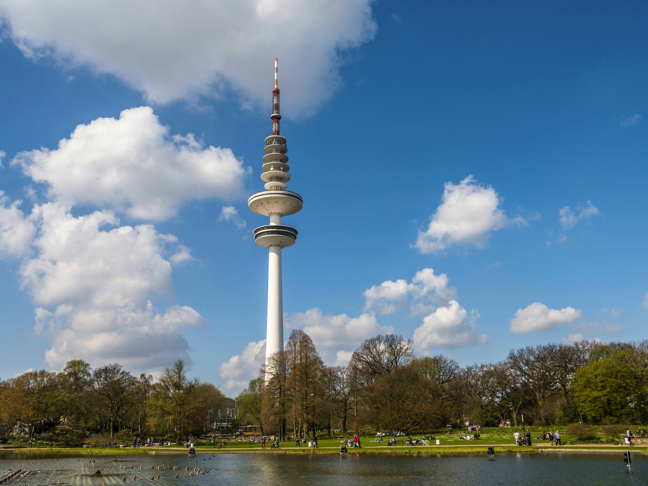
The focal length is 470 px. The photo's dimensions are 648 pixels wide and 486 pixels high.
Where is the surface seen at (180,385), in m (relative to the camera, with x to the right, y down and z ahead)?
(-19.79, 19.70, 64.50)

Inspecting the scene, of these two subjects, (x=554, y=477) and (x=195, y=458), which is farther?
(x=195, y=458)

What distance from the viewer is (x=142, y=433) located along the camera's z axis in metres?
72.0

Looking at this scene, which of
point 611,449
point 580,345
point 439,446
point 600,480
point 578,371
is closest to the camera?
point 600,480

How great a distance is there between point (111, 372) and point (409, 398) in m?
48.2

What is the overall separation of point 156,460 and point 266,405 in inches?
947

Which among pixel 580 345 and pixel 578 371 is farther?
pixel 580 345

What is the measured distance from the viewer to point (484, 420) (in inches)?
3062

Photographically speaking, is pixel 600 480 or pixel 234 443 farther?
pixel 234 443

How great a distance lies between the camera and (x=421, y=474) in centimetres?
2631

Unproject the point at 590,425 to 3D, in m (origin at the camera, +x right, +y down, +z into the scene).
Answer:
(29.37, 20.23, 52.69)

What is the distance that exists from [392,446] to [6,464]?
1319 inches

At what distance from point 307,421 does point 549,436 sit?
94.0 feet

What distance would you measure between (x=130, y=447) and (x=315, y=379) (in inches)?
952

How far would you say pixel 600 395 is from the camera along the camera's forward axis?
5989cm

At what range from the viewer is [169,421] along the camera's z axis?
61.9 meters

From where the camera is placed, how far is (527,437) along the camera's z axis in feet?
130

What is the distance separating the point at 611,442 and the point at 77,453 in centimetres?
5303

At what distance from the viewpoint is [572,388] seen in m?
67.4

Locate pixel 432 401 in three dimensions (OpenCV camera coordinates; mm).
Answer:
(16145, 23843, 70834)

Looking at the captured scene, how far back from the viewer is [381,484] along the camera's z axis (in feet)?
77.1

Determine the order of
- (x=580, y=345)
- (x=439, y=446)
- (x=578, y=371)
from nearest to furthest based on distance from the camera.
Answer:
(x=439, y=446) < (x=578, y=371) < (x=580, y=345)

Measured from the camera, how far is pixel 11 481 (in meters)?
27.4
